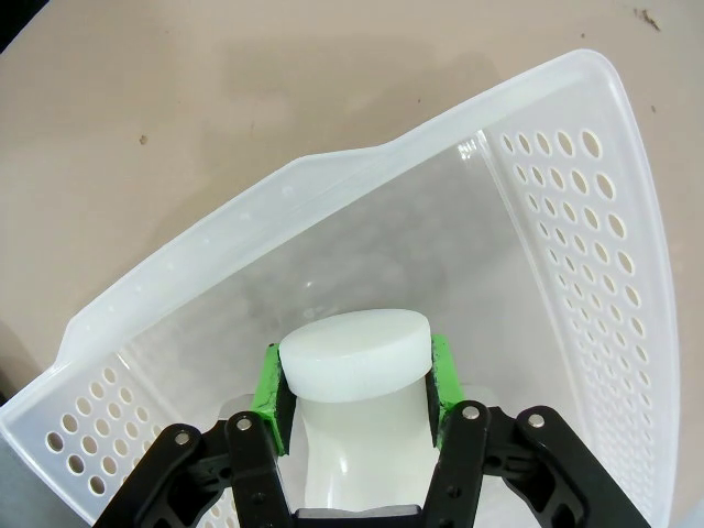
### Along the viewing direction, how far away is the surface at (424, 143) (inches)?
3

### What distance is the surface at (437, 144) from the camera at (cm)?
7

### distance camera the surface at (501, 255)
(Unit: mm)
158

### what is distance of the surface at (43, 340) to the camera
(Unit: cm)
16

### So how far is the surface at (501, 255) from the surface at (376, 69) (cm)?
9

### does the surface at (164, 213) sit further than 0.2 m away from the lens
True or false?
false

